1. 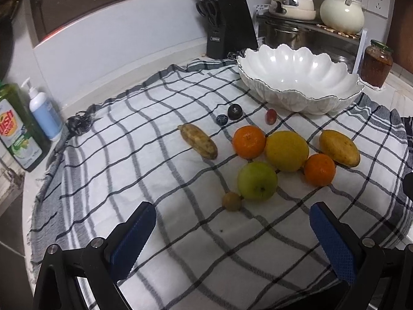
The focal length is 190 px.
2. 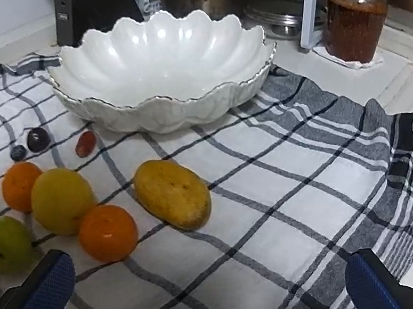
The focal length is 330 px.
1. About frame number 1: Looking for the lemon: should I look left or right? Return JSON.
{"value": "right"}
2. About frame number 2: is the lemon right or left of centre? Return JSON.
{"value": "left"}
